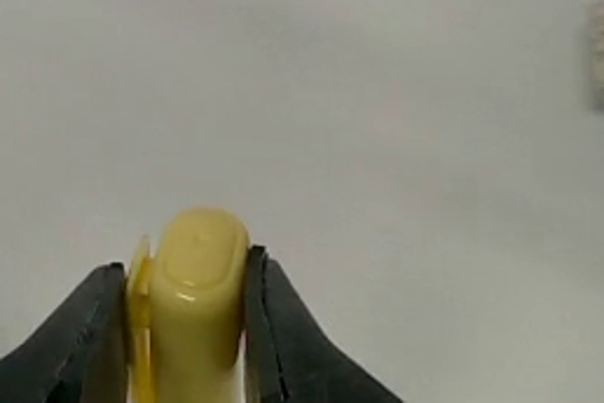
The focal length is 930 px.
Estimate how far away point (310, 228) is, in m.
0.36
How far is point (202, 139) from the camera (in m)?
0.41
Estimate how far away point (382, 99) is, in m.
0.35
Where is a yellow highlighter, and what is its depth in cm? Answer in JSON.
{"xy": [181, 287], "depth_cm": 12.8}
